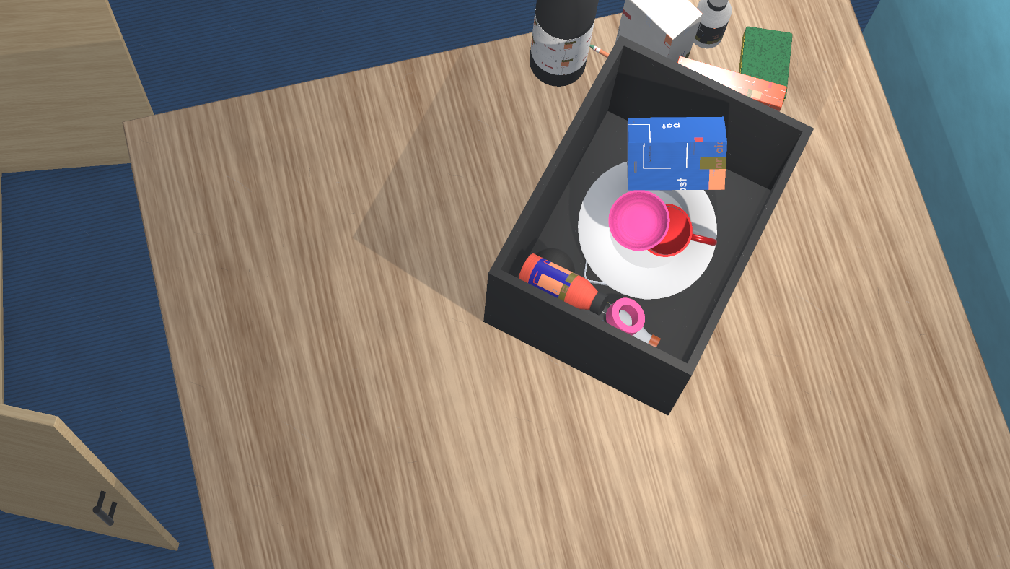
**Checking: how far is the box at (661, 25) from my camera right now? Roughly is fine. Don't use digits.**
Two hundred twenty-seven centimetres

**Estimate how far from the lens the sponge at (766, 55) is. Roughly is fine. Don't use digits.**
Two hundred forty-two centimetres

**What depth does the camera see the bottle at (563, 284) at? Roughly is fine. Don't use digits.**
Two hundred fourteen centimetres

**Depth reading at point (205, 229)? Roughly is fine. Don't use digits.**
Two hundred thirty-two centimetres

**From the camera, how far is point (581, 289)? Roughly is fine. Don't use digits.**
Two hundred fourteen centimetres

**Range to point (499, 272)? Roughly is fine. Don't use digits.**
Two hundred nine centimetres

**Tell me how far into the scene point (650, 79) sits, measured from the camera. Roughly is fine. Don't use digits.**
Two hundred twenty-five centimetres

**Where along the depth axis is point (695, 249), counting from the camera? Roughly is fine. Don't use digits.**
Two hundred twenty-seven centimetres

